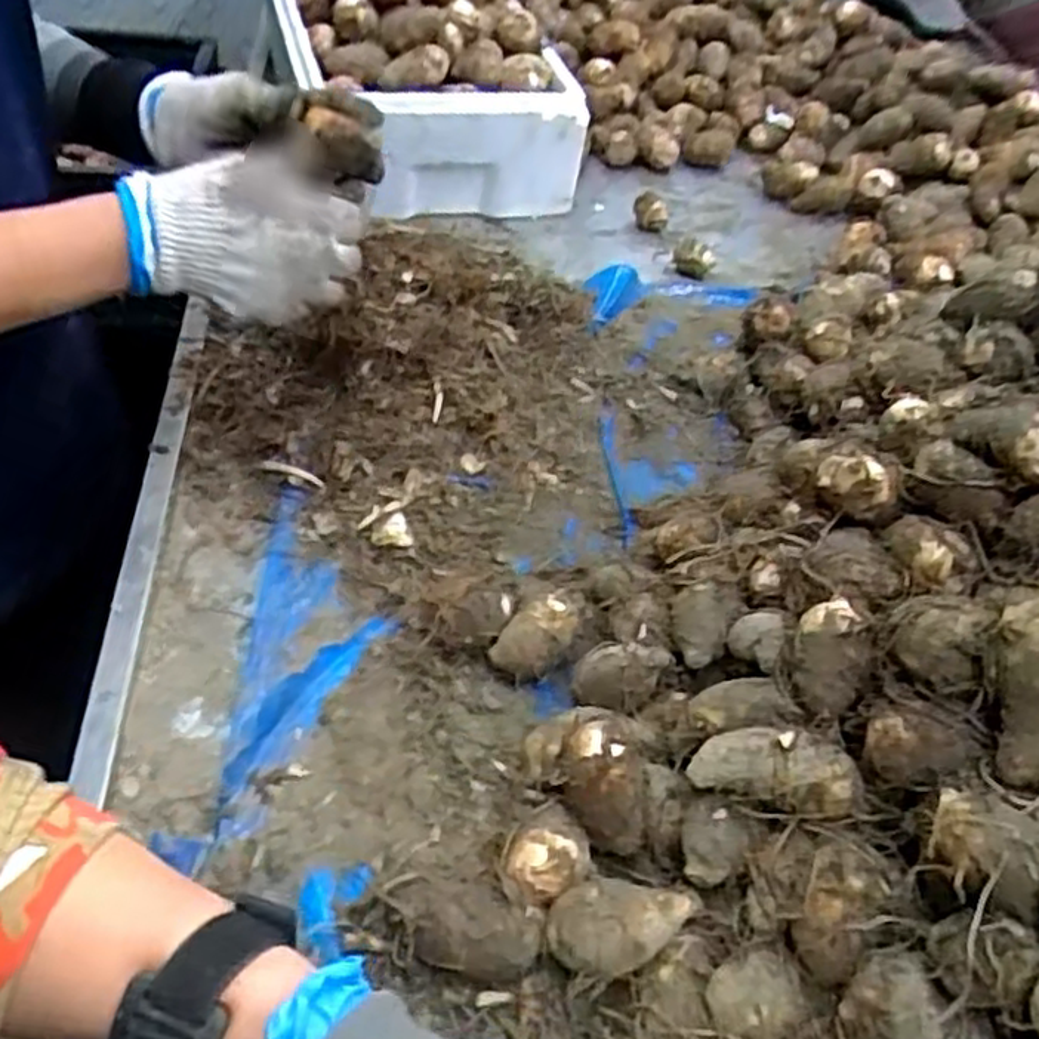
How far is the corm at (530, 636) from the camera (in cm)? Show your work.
Endpoints: (568, 592), (511, 677)
True span ~ 6.2 cm
Span in the image = sqrt((568 - 511)**2 + (677 - 592)**2) = 102 px
Focal length ~ 940 px
Distance from the camera = focal length * true span / span in the image = 940 * 6.2 / 102 = 57.1 cm
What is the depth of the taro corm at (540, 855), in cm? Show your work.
Endpoints: (507, 894), (579, 827)
True span ~ 5.0 cm
Span in the image = sqrt((579 - 507)**2 + (894 - 827)**2) = 98 px
Distance from the camera = focal length * true span / span in the image = 940 * 5.0 / 98 = 48.0 cm
